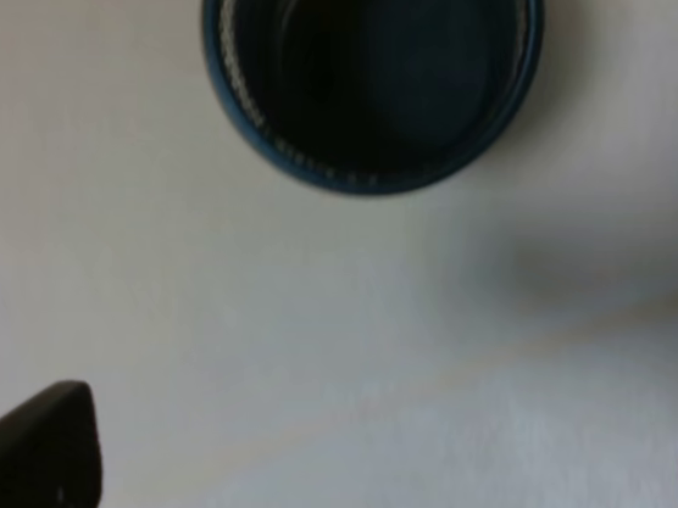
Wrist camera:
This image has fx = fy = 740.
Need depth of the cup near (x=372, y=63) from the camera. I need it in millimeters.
284 millimeters.
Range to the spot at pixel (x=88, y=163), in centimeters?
30.2 centimeters.
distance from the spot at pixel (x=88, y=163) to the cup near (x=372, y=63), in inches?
4.7 inches.
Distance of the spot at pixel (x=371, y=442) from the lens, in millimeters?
309 millimeters.
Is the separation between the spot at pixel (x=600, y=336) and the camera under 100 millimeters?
No.
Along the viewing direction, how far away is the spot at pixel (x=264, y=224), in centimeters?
29.9 centimeters.
